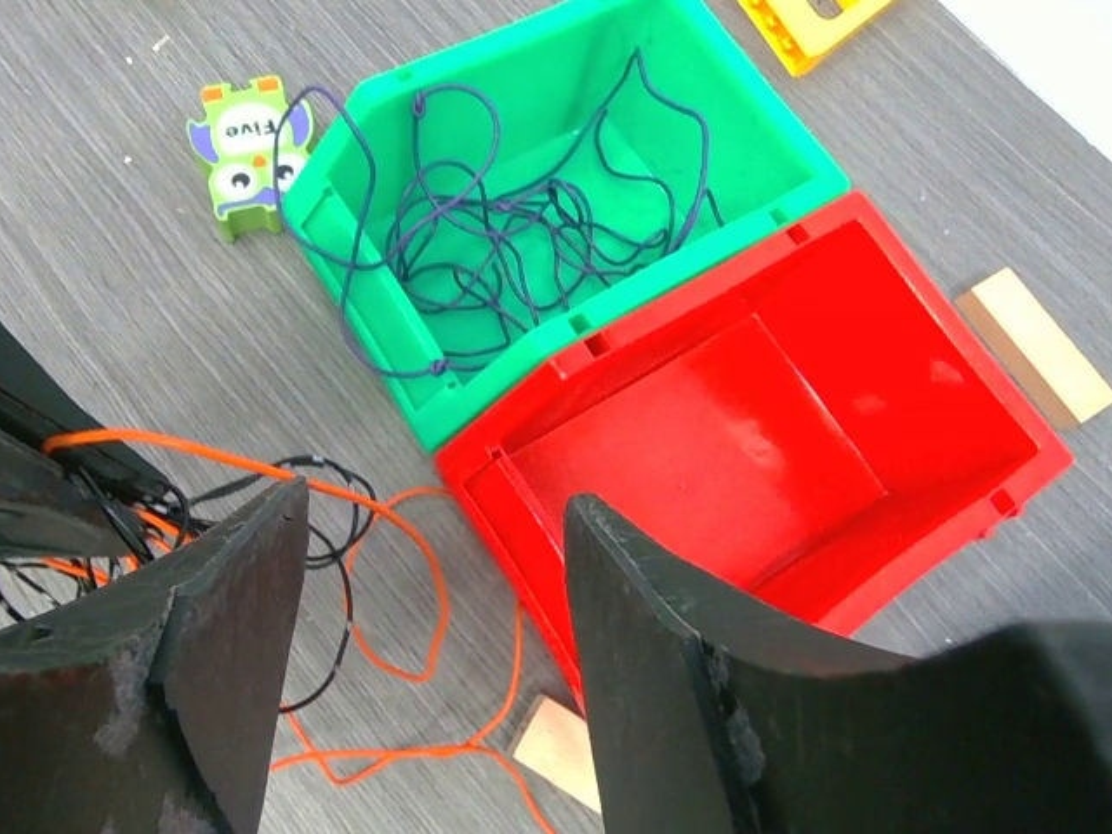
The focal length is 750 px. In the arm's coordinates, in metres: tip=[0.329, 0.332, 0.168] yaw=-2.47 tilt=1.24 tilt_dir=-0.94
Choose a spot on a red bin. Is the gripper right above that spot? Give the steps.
Red bin: at (767, 452)
Where the gripper would land: (399, 598)
Gap right in the picture ≈ 0.157 m
Gap up in the picture ≈ 0.062 m
Picture right, in the arm's axes = (cos(yaw), sin(yaw)) = (cos(-2.47), sin(-2.47)) = (-0.783, -0.622)
Picture up, in the arm's axes = (-sin(yaw), cos(yaw)) = (0.622, -0.783)
Move = gap right × picture right + gap up × picture up = 0.157 × (-0.783, -0.622) + 0.062 × (0.622, -0.783) = (-0.084, -0.146) m
Target = tip + move = (0.329, 0.332) + (-0.084, -0.146) = (0.245, 0.186) m
Distance to move = √((-0.084)² + (-0.146)²) = 0.168 m
Lined up (within 0.02 m)? 0.168 ≥ 0.02, so no
